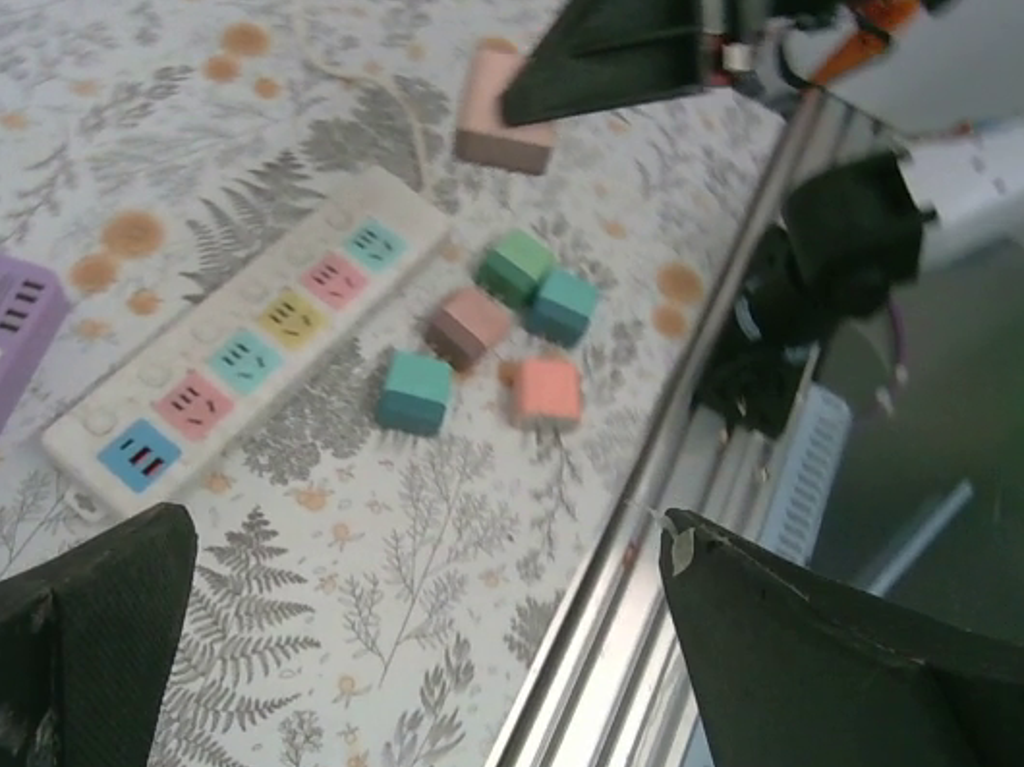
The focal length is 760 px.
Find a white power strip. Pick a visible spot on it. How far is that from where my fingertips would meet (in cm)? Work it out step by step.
Where the fingertips would meet: pixel (424, 522), depth ≈ 14.9 cm
White power strip: pixel (157, 424), depth ≈ 43.4 cm
Forward = object depth − fingertip depth = 43.4 − 14.9 = 28.5 cm
Right of the fingertips ≈ -15.1 cm
Down from the fingertips ≈ -2.0 cm
Distance = √(forward² + right² + down²) = √(28.5² + (-15.1)² + (-2.0)²) = 32.3 cm
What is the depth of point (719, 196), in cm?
64.8
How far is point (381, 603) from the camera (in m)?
0.446
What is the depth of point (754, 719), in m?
0.105
